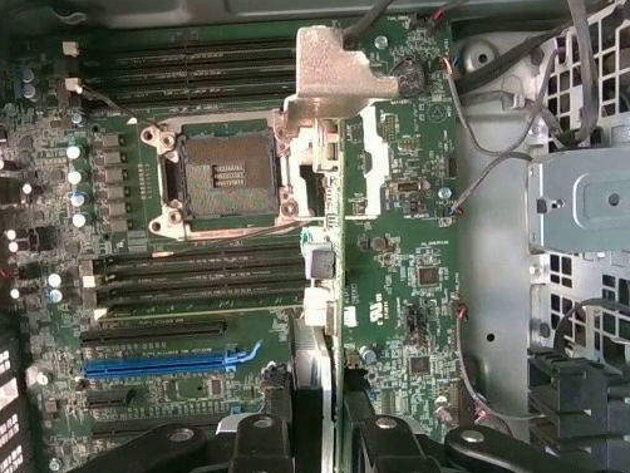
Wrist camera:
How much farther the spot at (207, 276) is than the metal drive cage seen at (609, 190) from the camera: 6 centimetres.
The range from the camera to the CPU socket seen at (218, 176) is 30 centimetres.
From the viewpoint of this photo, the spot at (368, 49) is 31 centimetres away.
